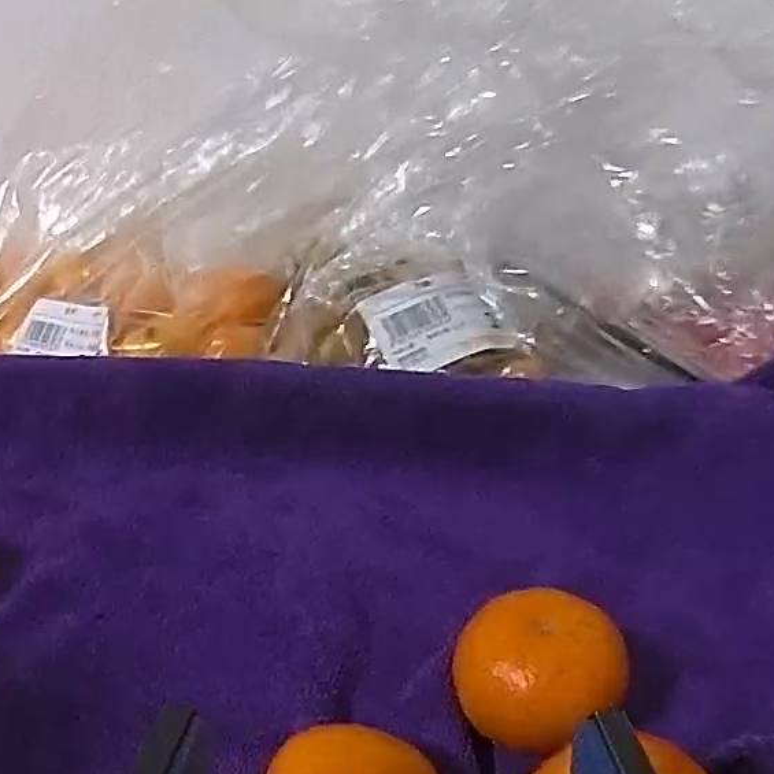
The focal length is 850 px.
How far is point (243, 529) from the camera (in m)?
0.262
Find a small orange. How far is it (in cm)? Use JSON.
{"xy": [539, 660], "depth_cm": 18.0}
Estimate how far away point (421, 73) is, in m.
0.310
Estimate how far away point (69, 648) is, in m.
0.226
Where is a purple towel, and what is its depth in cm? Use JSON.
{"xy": [273, 550], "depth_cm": 25.3}
